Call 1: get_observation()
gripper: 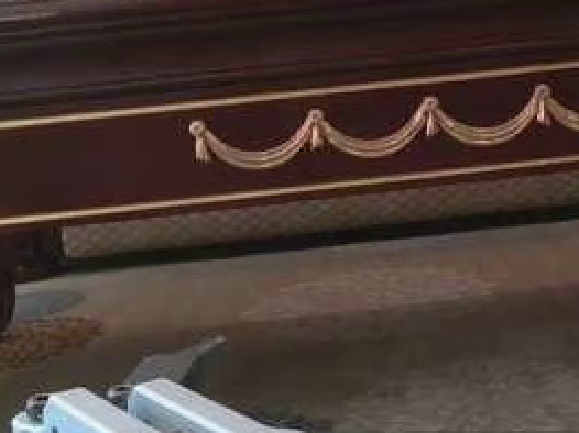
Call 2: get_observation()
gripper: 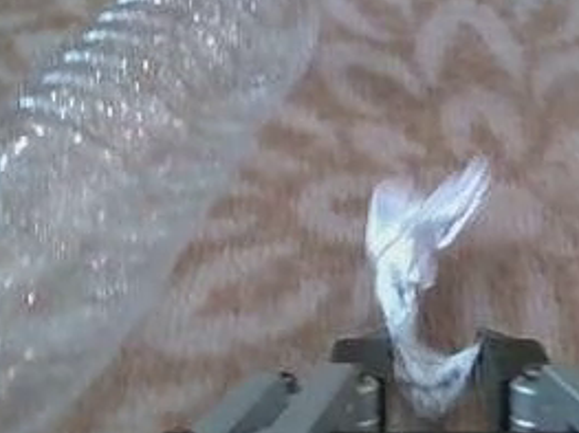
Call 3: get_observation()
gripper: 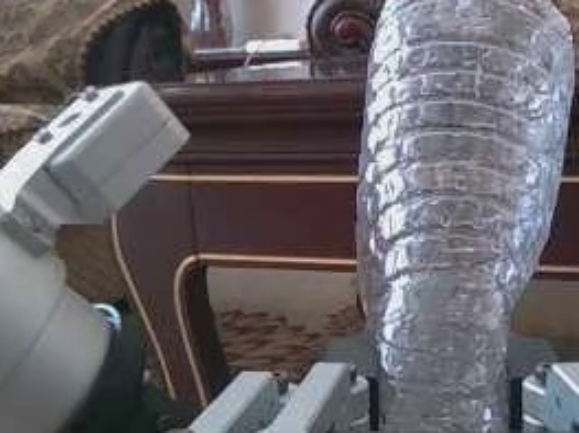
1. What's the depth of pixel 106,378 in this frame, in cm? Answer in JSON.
{"value_cm": 26}
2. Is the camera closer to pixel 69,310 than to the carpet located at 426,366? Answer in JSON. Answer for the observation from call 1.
{"value": false}
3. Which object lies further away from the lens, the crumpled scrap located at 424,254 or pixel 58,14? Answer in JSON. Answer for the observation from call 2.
{"value": "pixel 58,14"}
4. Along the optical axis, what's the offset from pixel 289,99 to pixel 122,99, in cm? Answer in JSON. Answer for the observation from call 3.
{"value_cm": -61}
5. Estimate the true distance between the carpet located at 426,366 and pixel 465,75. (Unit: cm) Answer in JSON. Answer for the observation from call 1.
{"value_cm": 52}
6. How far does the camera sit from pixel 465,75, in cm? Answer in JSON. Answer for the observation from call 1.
{"value_cm": 79}
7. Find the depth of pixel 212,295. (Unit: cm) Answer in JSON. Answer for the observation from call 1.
{"value_cm": 171}
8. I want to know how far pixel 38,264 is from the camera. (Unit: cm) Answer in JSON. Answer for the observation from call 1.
{"value_cm": 205}
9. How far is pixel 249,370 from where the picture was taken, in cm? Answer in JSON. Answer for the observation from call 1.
{"value_cm": 127}
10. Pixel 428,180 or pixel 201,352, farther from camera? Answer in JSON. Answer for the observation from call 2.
{"value": "pixel 428,180"}
